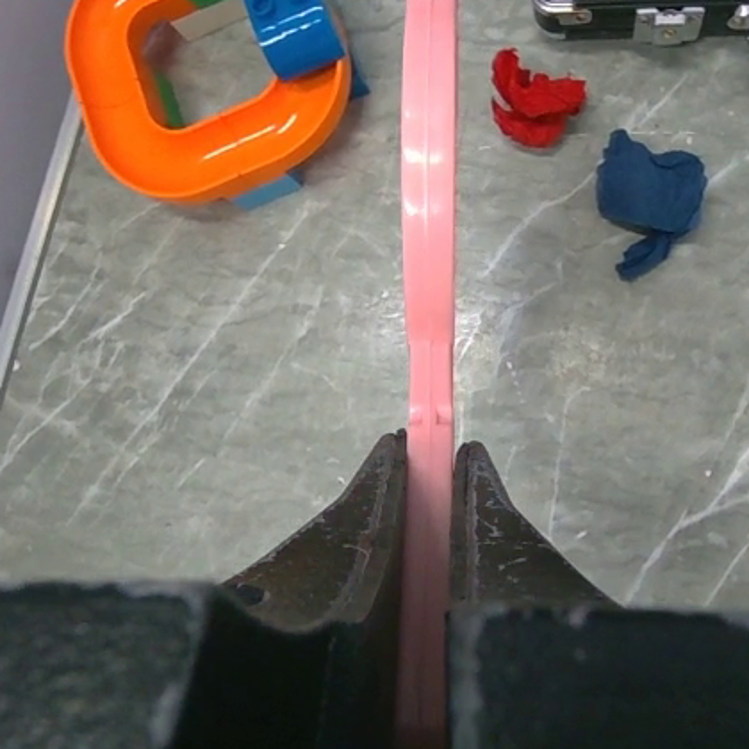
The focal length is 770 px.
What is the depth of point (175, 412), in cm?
38.2
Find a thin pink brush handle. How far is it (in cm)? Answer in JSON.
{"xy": [428, 54], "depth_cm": 12.0}
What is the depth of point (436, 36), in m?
0.12
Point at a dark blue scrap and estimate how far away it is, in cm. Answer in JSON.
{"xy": [650, 184], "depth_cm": 33.9}
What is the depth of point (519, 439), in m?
0.36
